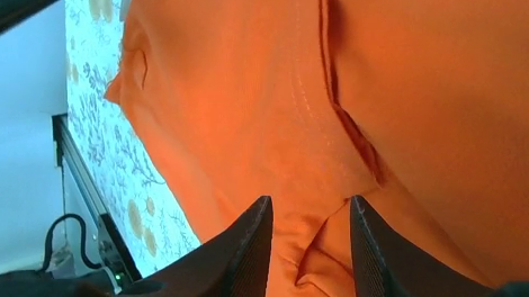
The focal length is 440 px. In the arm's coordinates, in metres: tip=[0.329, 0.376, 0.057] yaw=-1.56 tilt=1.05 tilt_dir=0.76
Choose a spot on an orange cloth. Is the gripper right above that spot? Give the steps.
Orange cloth: at (342, 36)
Spot straight below the gripper: (373, 189)
Error right in the image ≈ -0.012 m
Error up in the image ≈ 0.057 m
Image right, in the arm's axes = (cos(yaw), sin(yaw)) = (cos(-1.56), sin(-1.56)) = (0.011, -1.000)
Image up, in the arm's axes = (-sin(yaw), cos(yaw)) = (1.000, 0.011)
Move = error right × image right + error up × image up = -0.012 × (0.011, -1.000) + 0.057 × (1.000, 0.011) = (0.057, 0.013) m
Goal = tip + move = (0.329, 0.376) + (0.057, 0.013) = (0.386, 0.389) m
Length of the move = √(0.057² + 0.013²) = 0.058 m
Lined up (within 0.02 m)? 0.058 ≥ 0.02, so no
